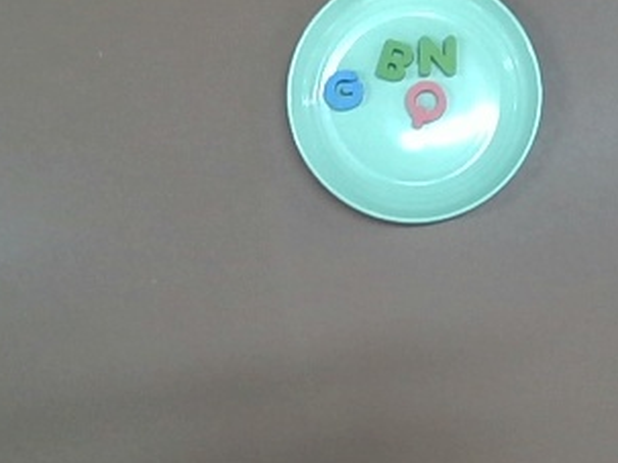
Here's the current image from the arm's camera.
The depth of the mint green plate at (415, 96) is 62.6 centimeters.
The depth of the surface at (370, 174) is 62.8 centimeters.
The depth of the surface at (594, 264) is 60.5 centimeters.
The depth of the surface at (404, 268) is 63.3 centimeters.
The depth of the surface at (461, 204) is 60.5 centimeters.
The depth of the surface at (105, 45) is 67.7 centimeters.
